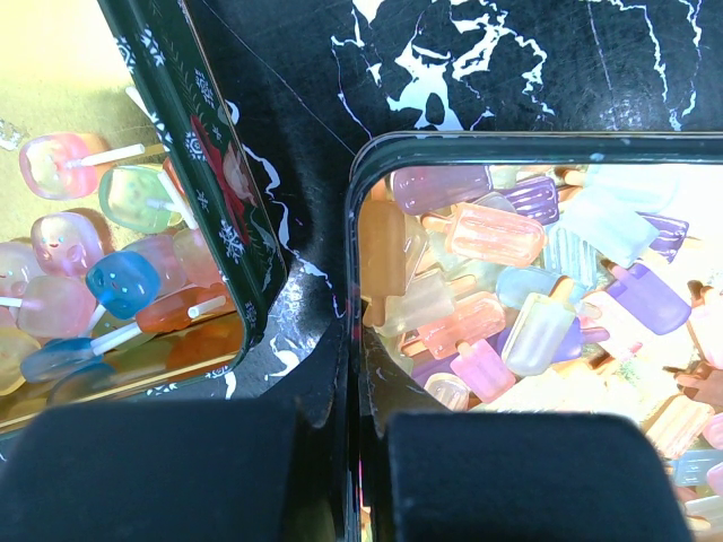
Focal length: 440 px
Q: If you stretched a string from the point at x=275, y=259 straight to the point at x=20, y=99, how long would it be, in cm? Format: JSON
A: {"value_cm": 9.5}
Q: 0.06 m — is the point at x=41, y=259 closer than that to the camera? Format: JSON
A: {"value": false}
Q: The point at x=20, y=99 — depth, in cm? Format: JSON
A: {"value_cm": 14.0}
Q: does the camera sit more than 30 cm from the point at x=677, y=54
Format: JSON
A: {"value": false}
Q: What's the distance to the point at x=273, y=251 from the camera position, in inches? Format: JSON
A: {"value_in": 6.0}
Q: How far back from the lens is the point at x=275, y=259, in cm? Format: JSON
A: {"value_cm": 15.0}
